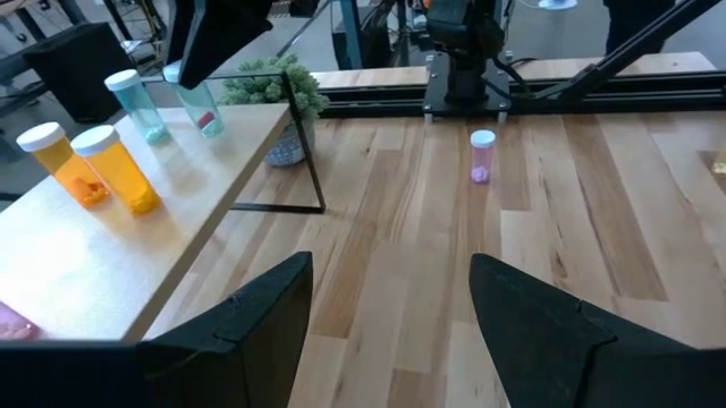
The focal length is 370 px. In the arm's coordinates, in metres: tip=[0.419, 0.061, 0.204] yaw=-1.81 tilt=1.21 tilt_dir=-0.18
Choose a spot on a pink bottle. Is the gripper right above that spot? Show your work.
Pink bottle: at (482, 136)
Spot straight below the gripper: below the image
Error right in the image ~ 0.100 m
Error up in the image ~ 0.296 m
Image right, in the arm's axes = (cos(yaw), sin(yaw)) = (cos(-1.81), sin(-1.81)) = (-0.237, -0.972)
Image up, in the arm's axes = (-sin(yaw), cos(yaw)) = (0.972, -0.237)
Move = error right * image right + error up * image up = 0.100 * (-0.237, -0.972) + 0.296 * (0.972, -0.237) = (0.264, -0.167) m
Target = tip + move = (0.419, 0.061) + (0.264, -0.167) = (0.683, -0.106) m
Length of the move = sqrt(0.264**2 + (-0.167)**2) = 0.312 m
Lined up (within 0.02 m)? 0.312 >= 0.02, so no
